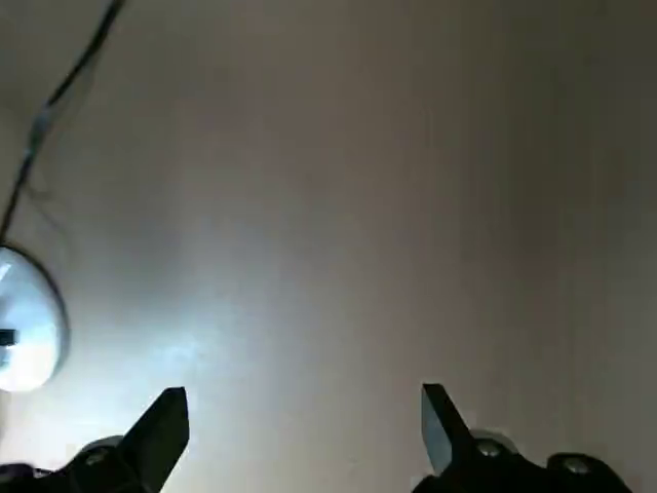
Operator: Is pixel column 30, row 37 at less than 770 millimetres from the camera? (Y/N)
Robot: Y
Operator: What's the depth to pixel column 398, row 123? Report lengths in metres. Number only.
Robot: 0.245
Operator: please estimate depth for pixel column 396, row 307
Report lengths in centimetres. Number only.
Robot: 26.4
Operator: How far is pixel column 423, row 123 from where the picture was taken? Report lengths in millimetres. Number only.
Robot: 241
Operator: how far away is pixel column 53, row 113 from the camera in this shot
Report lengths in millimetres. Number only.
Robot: 318
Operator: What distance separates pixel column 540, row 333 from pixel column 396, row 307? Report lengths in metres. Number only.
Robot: 0.088
